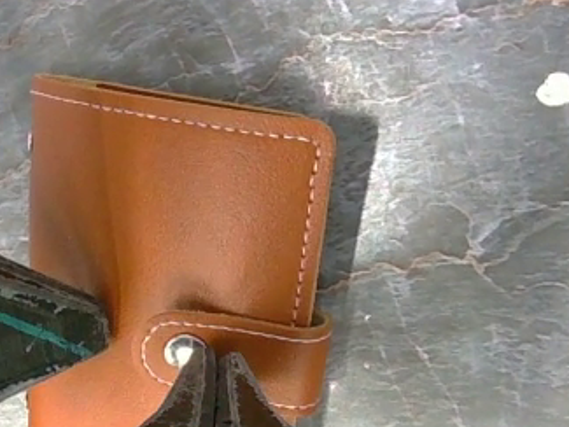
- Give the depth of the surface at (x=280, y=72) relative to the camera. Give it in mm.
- 154 millimeters
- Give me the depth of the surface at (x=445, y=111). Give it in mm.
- 143 millimeters
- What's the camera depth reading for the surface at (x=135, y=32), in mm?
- 165 millimeters
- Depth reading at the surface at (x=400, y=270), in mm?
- 152 millimeters
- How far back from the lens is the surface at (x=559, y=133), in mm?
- 136 millimeters
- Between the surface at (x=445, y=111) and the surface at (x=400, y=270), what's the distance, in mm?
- 35 millimeters
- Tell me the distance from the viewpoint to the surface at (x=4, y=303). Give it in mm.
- 140 millimeters
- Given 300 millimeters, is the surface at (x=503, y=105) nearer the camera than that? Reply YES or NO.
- YES
